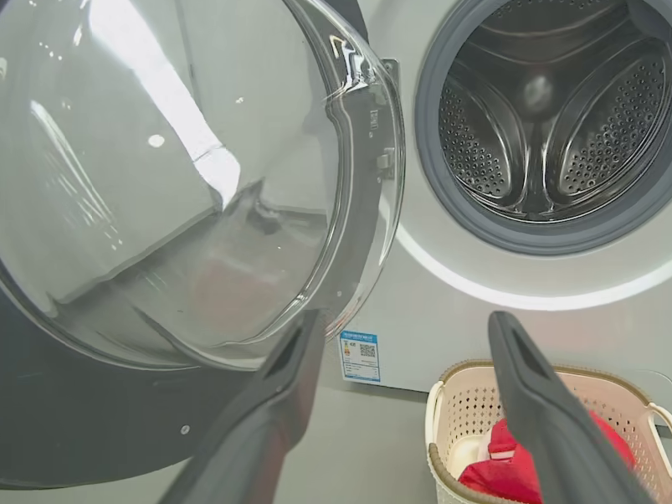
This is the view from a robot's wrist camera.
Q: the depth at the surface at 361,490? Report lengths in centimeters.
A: 48.3
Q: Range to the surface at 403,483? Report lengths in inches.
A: 19.3
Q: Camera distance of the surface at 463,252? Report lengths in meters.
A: 0.523
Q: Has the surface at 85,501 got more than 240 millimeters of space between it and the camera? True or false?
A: true
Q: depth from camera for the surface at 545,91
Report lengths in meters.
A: 0.692
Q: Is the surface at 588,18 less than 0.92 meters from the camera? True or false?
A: true
